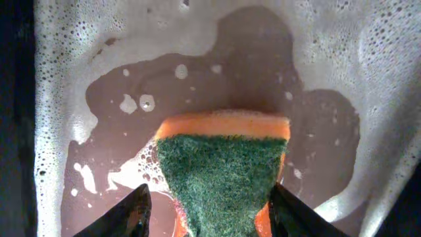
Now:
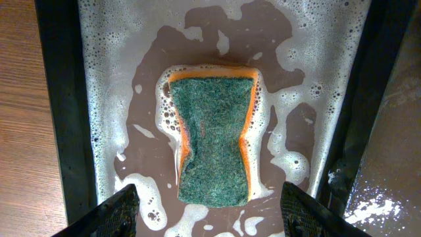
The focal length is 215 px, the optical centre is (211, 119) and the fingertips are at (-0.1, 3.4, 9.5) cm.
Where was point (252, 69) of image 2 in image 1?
[281, 119]
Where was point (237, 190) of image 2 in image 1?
out of view
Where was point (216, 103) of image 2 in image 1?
[227, 178]
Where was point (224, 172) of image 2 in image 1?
out of view
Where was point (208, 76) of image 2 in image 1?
[216, 133]
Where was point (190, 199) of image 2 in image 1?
out of view
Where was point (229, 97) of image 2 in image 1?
[248, 170]
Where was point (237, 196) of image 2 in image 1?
out of view
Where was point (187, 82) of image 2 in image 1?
[183, 143]
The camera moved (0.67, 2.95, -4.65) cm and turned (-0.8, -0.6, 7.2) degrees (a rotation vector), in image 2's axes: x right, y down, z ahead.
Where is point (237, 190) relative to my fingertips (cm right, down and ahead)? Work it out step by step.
In image 1: out of view, so can't triangulate
Depth by eye ≈ 14.4 cm
Right of the camera = (x - centre x) · depth / focal length = (237 - 211) · 14.4 / 215 = 1.7 cm
Down from the camera = (y - centre y) · depth / focal length = (190 - 119) · 14.4 / 215 = 4.8 cm
From the fingertips = (right, down, depth) - fingertips = (1.7, 4.8, 14.4) - (-0.1, 3.4, 9.5) = (1.8, 1.4, 4.9) cm
If I closed now, would that point be between the fingertips? no
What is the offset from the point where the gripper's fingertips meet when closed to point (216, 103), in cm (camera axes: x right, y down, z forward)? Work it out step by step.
In image 1: (227, 178)
Lens distortion: small
Without the rotation = (227, 178) rotated by (0.8, 0.6, -7.2) degrees = (236, 172)
Shift in y = 172 - 103 = 69 px
Pixels from centre = 172 - 119 = 53 px
Depth = (focal length · move down - pixels from centre · move ahead) / shift = (215 · 2.95 - 53 · (-4.65)) / 69 = (634.25 - (-246.45)) / 69 = 880.7 / 69 = 12.8 cm
Right of the camera = (x - centre x) · depth / focal length = (216 - 211) · 12.8 / 215 = 0.3 cm
Down from the camera = (y - centre y) · depth / focal length = (103 - 119) · 12.8 / 215 = -1.0 cm
From the fingertips = (right, down, depth) - fingertips = (0.3, -1.0, 12.8) - (-0.1, 3.4, 9.5) = (0.4, -4.4, 3.3) cm
If I closed now, would that point be between the fingertips? no
